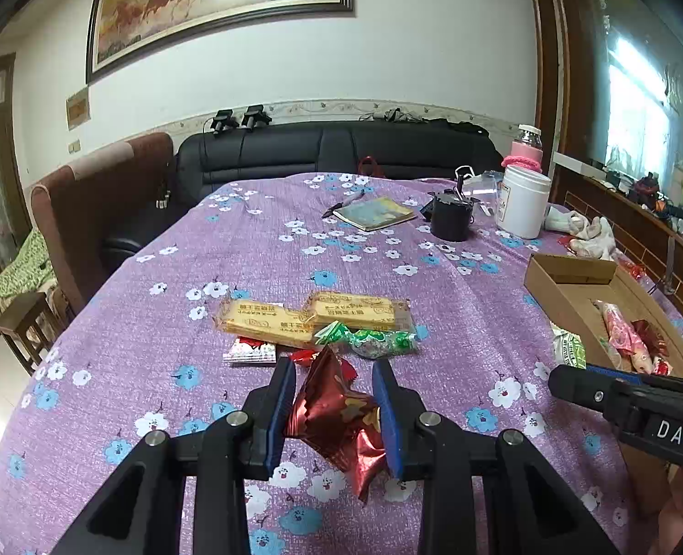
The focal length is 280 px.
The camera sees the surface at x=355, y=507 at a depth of 11 centimeters.
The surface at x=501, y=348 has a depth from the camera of 20 centimeters.
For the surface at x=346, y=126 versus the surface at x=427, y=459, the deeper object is the surface at x=346, y=126.
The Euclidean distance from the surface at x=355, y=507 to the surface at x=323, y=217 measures 38 centimeters.
